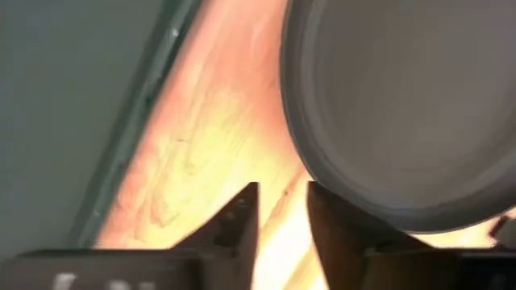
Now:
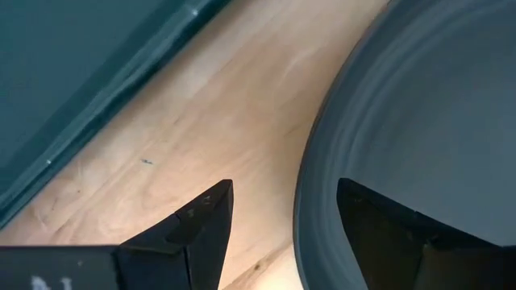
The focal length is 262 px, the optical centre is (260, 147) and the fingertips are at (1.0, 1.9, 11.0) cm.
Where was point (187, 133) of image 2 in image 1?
[201, 110]
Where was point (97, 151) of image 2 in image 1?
[146, 146]
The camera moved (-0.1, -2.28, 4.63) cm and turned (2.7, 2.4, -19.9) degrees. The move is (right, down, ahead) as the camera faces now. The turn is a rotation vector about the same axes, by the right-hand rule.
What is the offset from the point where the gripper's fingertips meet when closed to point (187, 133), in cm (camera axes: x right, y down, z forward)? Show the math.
Same point in image 1: (201, 110)
Lens distortion: small
With the camera's turn undone = (201, 110) rotated by (-2.7, -2.4, 19.9) degrees = (204, 102)
Shift in y = 102 − 133 = -31 px
Pixels from centre = 102 − 147 = -45 px
Depth = (focal length × move down − pixels from centre × move ahead) ÷ shift = (262 × (-2.28) − (-45) × 4.63) ÷ (-31) = (-597.36 − (-208.35)) ÷ (-31) = -389.01 ÷ (-31) = 12.5 cm
Right of the camera = (x − centre x) × depth ÷ focal length = (187 − 260) × 12.5 ÷ 262 = -3.5 cm
Down from the camera = (y − centre y) × depth ÷ focal length = (133 − 147) × 12.5 ÷ 262 = -0.7 cm
From the fingertips = (right, down, depth) − fingertips = (-3.5, -0.7, 12.5) − (1.0, 1.9, 11.0) = (-4.5, -2.6, 1.5) cm
Between the fingers? no
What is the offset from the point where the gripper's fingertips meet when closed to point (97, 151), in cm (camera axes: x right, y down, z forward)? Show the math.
Same point in image 1: (146, 146)
Lens distortion: small
With the camera's turn undone = (146, 146) rotated by (-2.7, -2.4, 19.9) degrees = (138, 117)
Shift in x = 138 − 97 = 41 px
Pixels from centre = 138 − 260 = -122 px
Depth = (focal length × move right − pixels from centre × move ahead) ÷ shift = (262 × (-0.1) − (-122) × 4.63) ÷ 41 = (-26.2 − (-564.86)) ÷ 41 = 538.66 ÷ 41 = 13.1 cm
Right of the camera = (x − centre x) × depth ÷ focal length = (97 − 260) × 13.1 ÷ 262 = -8.1 cm
Down from the camera = (y − centre y) × depth ÷ focal length = (151 − 147) × 13.1 ÷ 262 = 0.2 cm
From the fingertips = (right, down, depth) − fingertips = (-8.1, 0.2, 13.1) − (1.0, 1.9, 11.0) = (-9.1, -1.7, 2.1) cm
Between the fingers? no
